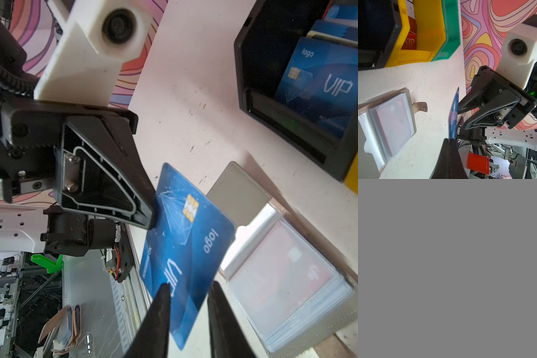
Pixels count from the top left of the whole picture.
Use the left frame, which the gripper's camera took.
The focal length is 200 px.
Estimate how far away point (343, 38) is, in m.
0.162
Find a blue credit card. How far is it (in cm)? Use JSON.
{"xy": [185, 236], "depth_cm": 10.6}
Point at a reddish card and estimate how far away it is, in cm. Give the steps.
Position in the image: (285, 269)
Edge pixels: (243, 308), (310, 244)
Apparent span = sqrt((310 - 243)**2 + (308 - 244)**2) = 93 px
Real span ~ 9.2 cm
Distance from the camera = focal length * real span / apparent span = 200 * 9.2 / 93 = 19.8 cm
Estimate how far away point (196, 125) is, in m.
0.325
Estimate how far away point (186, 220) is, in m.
0.105
